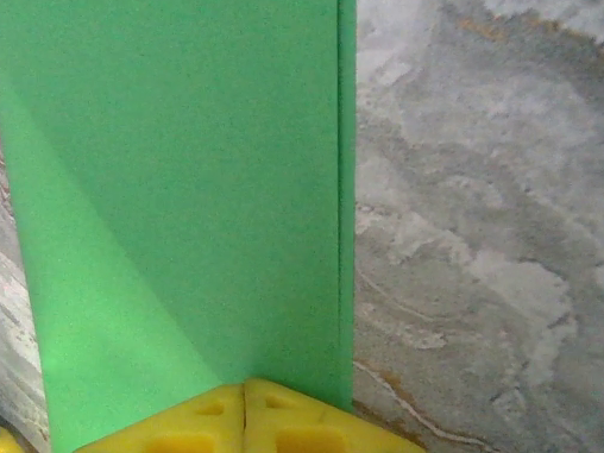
Along the gripper's pointing direction, would the paper at 180,158 lie beyond a 1 centimetre advance?
yes
How much up-down offset separates the paper at 180,158 from the TCP's approach line in the tool frame in centimetres?
up 4.5
My fingers vs the paper at 180,158: how far apart, left to right in centimetres?
left 1.3
